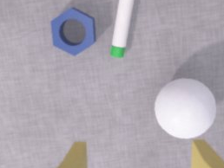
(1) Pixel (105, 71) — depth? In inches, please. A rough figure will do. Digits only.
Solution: 13
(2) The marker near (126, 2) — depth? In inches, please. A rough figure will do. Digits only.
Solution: 11
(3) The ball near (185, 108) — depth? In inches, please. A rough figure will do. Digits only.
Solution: 11
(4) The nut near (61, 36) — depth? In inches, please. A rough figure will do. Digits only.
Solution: 12
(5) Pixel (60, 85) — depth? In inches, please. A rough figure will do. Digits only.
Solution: 13
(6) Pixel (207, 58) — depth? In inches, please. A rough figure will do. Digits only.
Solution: 12
